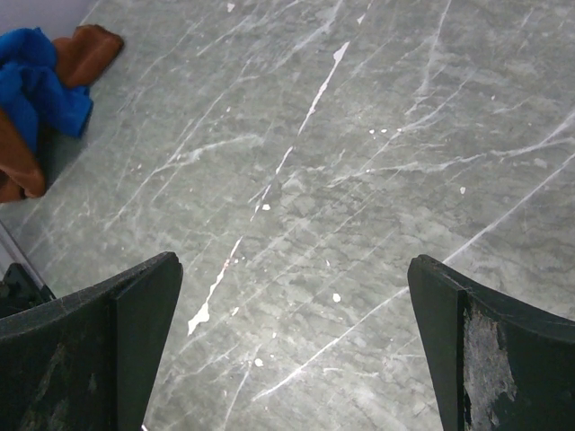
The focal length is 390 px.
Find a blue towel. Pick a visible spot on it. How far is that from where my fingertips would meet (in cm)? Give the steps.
Where the fingertips would meet: pixel (293, 262), depth ≈ 14.9 cm
Blue towel: pixel (9, 62), depth ≈ 50.6 cm
Ahead = object depth − fingertip depth = 50.6 − 14.9 = 35.7 cm
Right of the fingertips ≈ -38.8 cm
Down from the fingertips ≈ -21.8 cm
Distance = √(ahead² + right² + down²) = √(35.7² + (-38.8)² + (-21.8)²) = 57.1 cm
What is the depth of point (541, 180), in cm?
26.9
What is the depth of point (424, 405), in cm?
27.5
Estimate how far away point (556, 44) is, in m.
0.281
